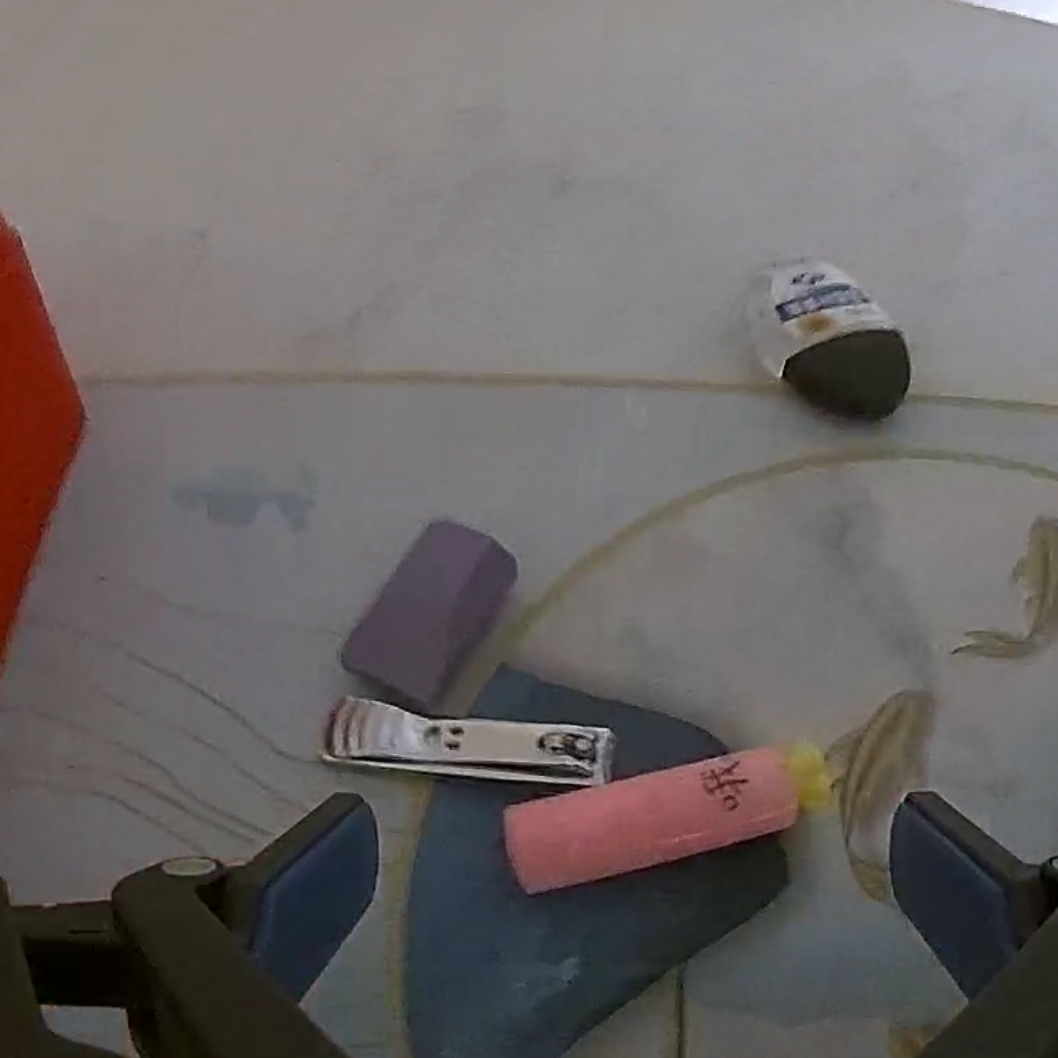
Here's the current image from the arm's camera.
1. If you stretched a string from the purple eraser at (430, 614) straight to the pink eraser at (634, 824), how long would it be? Reply in plain English.
Best guess: 5.8 centimetres.
2. Width of the pink eraser at (634, 824) please. Reply in plain English.
About 1.6 centimetres, judging by the image.
3. How far is the pink eraser at (634, 824) from where the picture was taken? Reply in plain English.
The pink eraser at (634, 824) sits about 17.7 centimetres away.
